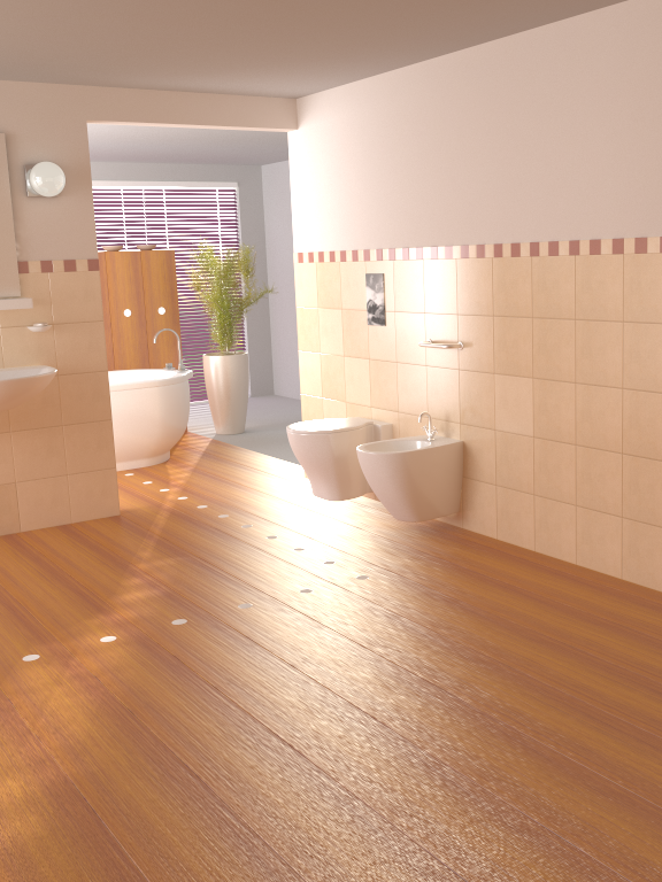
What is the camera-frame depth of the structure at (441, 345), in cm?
501.0
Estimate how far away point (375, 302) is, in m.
5.482
